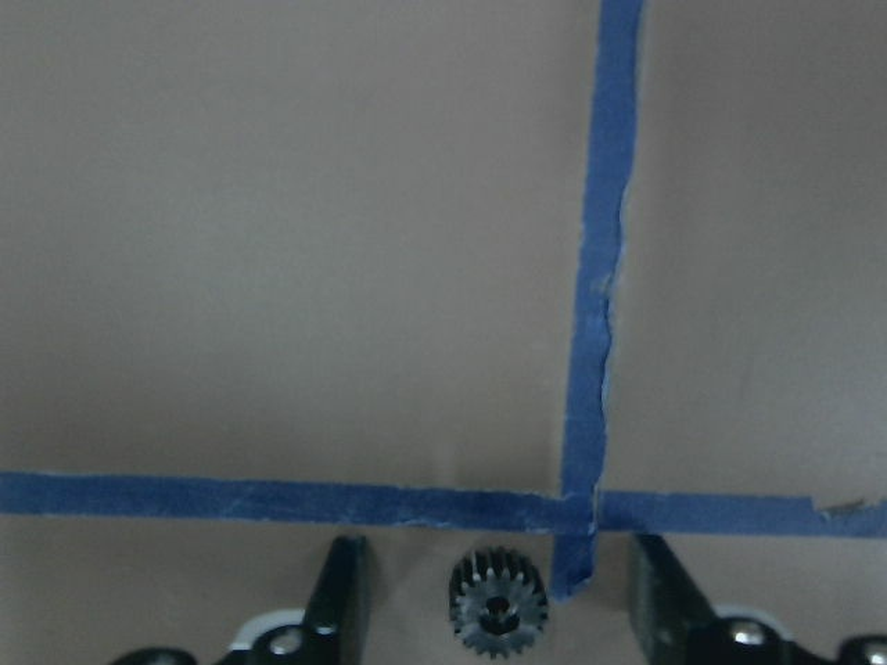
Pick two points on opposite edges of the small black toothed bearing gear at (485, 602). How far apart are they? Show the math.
Real size: about 2.2 cm
Opposite edges: (449, 602), (546, 602)
Size in the image = 546 - 449 = 97 px
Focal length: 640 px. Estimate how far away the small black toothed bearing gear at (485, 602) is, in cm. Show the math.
Depth = focal length * real size / size in the image = 640 * 2.2 / 97 = 14.5 cm
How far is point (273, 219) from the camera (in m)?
0.136
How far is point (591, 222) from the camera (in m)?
0.137
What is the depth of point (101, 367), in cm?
14.0
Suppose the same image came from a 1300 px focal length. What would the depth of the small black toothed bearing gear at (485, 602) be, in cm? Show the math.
Depth = focal length * real size / size in the image = 1300 * 2.2 / 97 = 29.5 cm
